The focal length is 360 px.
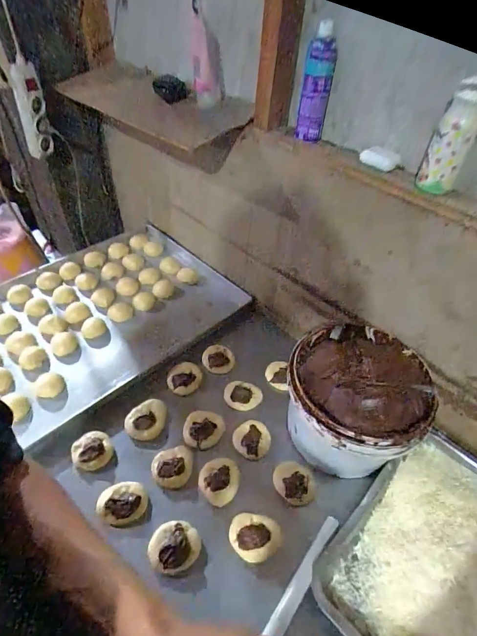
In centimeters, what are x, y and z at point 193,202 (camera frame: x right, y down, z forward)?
(-11.2, -28.9, 91.2)

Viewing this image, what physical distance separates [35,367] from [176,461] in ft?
1.217

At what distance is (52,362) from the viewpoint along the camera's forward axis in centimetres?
76.4

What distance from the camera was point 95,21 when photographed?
731 millimetres

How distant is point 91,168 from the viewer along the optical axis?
1.022 metres

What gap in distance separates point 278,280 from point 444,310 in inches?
13.77

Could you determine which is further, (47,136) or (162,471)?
(47,136)

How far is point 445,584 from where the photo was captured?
0.493 m

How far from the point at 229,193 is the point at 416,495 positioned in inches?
26.91

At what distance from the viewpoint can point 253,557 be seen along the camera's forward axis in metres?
0.527

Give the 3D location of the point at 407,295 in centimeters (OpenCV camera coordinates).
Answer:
(27.6, -3.6, 59.4)

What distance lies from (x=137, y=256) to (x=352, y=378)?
707mm

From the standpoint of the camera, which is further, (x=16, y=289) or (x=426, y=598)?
(x=16, y=289)

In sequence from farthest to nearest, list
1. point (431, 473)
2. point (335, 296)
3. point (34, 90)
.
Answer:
1. point (34, 90)
2. point (335, 296)
3. point (431, 473)

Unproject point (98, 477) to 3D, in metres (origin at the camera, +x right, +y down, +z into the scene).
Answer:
(-0.235, 0.268, 0.613)

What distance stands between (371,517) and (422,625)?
133 mm

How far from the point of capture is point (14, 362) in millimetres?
772

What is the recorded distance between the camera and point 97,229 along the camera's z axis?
46.19 inches

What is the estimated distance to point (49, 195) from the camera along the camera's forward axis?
3.651 feet

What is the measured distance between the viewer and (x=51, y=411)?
68.4 centimetres

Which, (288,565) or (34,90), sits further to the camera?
(34,90)

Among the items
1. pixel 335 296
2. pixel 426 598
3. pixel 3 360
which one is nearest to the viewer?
pixel 426 598

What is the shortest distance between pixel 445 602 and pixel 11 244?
1.408 m
